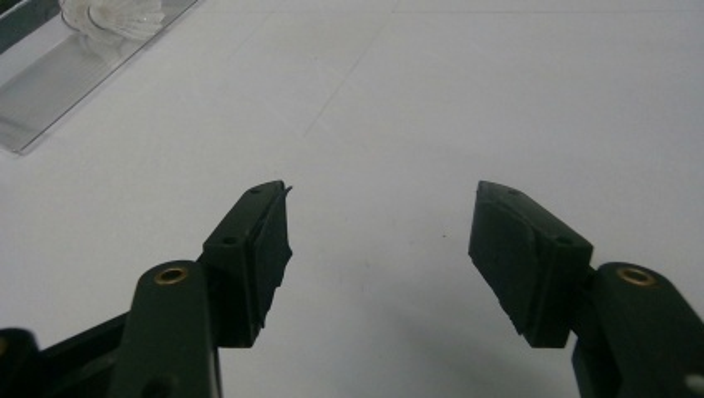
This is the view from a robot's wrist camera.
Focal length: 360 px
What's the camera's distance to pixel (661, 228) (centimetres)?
13.5
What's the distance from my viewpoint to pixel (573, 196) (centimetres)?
15.1
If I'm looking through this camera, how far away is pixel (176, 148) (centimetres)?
24.2
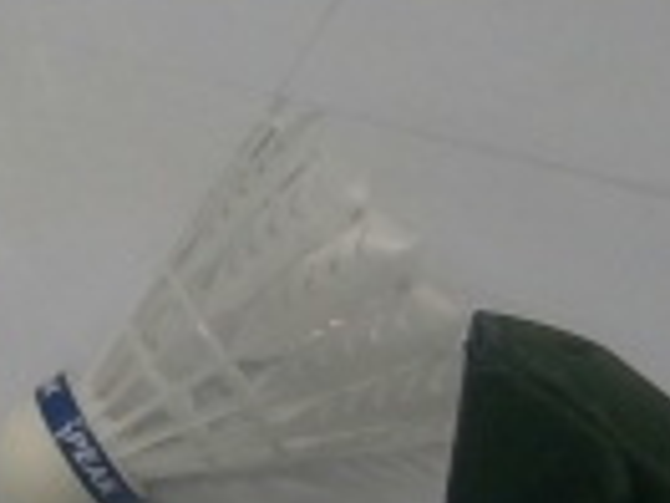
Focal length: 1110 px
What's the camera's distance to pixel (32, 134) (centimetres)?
25.4
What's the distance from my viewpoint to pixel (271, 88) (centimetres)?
26.3
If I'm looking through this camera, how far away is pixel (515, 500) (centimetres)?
9.6
